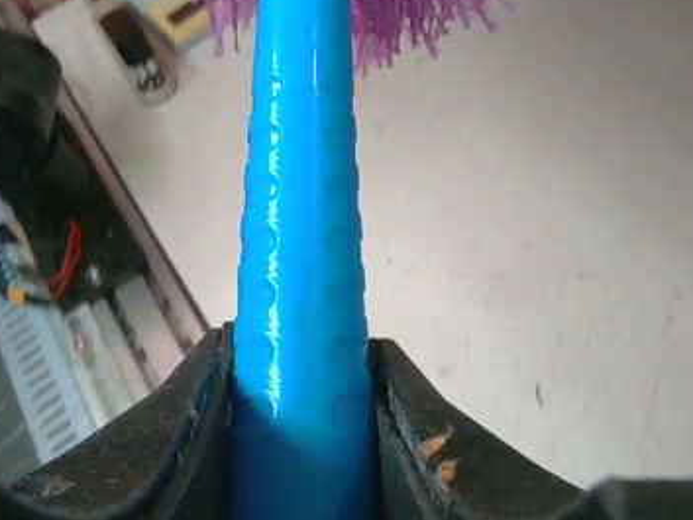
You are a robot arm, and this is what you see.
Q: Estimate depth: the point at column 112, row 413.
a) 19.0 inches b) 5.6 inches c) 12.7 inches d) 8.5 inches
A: a) 19.0 inches
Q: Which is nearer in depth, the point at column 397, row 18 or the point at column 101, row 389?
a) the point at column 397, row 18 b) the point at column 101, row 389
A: a) the point at column 397, row 18
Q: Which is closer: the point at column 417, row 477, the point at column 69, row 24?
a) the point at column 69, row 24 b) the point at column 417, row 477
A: b) the point at column 417, row 477
